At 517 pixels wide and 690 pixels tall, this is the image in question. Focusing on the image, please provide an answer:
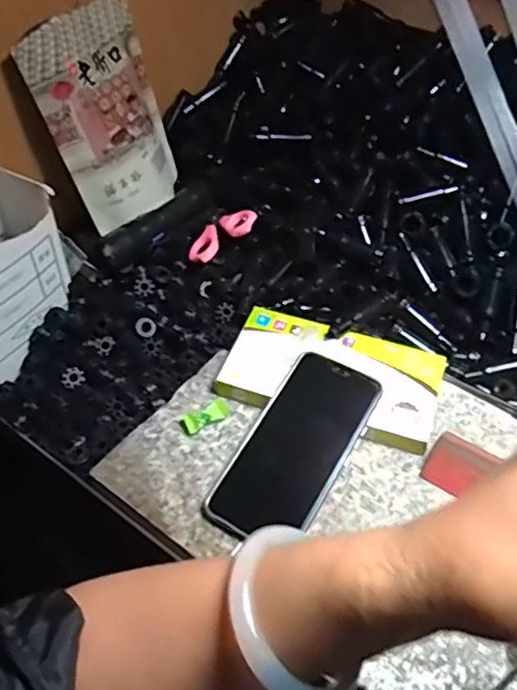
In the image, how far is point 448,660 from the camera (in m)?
0.382

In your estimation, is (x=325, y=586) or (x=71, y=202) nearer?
(x=325, y=586)

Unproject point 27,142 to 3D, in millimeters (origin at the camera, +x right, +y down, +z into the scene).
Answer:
(-215, -188, 567)

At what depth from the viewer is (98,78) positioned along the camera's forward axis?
0.542 metres

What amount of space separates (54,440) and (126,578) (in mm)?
249

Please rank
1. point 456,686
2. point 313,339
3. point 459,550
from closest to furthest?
point 459,550, point 456,686, point 313,339

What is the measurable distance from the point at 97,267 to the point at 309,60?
35.2 centimetres

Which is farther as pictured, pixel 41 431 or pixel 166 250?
pixel 166 250

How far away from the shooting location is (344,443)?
459mm

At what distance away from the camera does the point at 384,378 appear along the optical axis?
20.19 inches

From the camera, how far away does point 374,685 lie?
372 mm

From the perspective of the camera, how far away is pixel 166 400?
0.531 metres

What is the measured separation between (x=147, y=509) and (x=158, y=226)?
11.11 inches

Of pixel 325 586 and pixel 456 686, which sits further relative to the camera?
pixel 456 686

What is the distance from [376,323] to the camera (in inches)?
22.01

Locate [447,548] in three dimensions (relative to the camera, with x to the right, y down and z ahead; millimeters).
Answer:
(61, 65, 196)

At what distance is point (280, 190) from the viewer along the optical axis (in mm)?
670

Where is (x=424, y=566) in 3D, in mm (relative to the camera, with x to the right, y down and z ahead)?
(54, 72, 197)

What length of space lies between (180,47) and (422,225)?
35.6 cm

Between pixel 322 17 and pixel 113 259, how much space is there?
0.412 m

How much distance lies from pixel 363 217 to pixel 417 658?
0.397m

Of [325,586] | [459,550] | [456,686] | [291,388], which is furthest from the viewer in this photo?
[291,388]

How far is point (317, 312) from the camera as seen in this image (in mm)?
581
